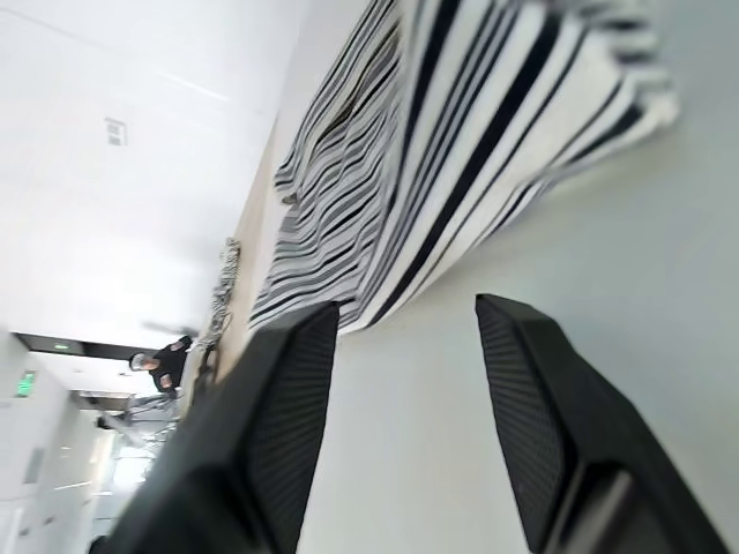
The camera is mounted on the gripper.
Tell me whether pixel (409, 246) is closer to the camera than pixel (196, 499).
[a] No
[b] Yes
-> a
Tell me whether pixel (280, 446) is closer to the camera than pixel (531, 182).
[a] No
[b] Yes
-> b
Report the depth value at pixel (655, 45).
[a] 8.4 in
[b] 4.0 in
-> b
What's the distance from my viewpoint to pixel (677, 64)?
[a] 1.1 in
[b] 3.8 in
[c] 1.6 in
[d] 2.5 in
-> b
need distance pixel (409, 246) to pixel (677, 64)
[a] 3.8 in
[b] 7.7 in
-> a
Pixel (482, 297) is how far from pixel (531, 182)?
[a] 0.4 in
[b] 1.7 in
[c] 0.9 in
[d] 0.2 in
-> b
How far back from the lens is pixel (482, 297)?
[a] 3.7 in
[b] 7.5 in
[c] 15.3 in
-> a
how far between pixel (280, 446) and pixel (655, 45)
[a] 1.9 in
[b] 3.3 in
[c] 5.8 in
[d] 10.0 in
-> c
